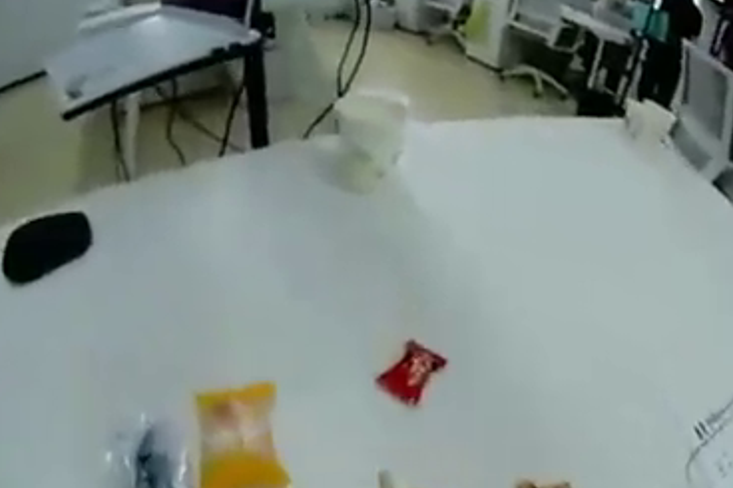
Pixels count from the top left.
Using a depth slice that isolates whichever of the white cup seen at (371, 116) and the yellow snack packet seen at (234, 419) is nearer, would the slice contain the yellow snack packet seen at (234, 419)?
[A] yes
[B] no
Answer: [A]
Would `dist(the yellow snack packet seen at (234, 419)) < dist(the white cup)` evaluate to true, with dist measured from the camera?
[A] yes
[B] no
Answer: [A]
For an arm entering from the right edge of the camera's view, which of the white cup or the yellow snack packet seen at (234, 419) is first in line?
[A] the yellow snack packet
[B] the white cup
Answer: [B]
After rotating the image 180 degrees, would the white cup be shown higher than the red snack packet seen at (407, 375)?
[A] yes
[B] no
Answer: [B]
Which way, right or left in the camera view, would the red snack packet seen at (407, 375) need to slide to close the horizontal gap with the yellow snack packet seen at (234, 419)?
[A] right
[B] left
Answer: [B]
Cutting away the image from the top down, is the yellow snack packet seen at (234, 419) gone before the white cup?
[A] yes
[B] no
Answer: [B]
